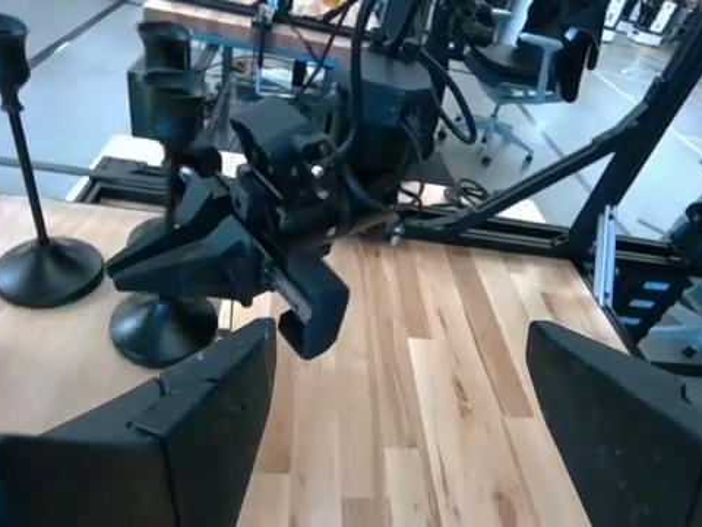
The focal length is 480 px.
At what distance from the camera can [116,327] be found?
313 mm

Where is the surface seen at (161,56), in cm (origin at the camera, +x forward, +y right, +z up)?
(29.8, -11.8, 12.9)

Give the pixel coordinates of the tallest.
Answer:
(46,271)

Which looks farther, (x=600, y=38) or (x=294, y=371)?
(x=600, y=38)

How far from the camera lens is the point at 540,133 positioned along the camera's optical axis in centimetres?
371.0

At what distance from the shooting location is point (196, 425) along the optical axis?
0.221ft

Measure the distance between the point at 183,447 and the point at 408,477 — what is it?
0.42 metres

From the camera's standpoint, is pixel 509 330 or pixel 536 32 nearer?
pixel 509 330

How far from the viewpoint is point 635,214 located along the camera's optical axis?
9.632 ft

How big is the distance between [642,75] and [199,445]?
6.20 m

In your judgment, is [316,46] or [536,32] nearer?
[316,46]

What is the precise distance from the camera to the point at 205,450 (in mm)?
70

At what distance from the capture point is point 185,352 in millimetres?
309

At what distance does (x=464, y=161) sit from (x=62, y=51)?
2.94 meters

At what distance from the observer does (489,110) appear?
3.76 meters

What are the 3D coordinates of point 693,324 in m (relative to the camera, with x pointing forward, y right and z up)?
(2.085, 1.553, -0.275)

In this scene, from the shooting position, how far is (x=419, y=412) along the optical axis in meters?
0.50

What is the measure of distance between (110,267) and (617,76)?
5.76 m
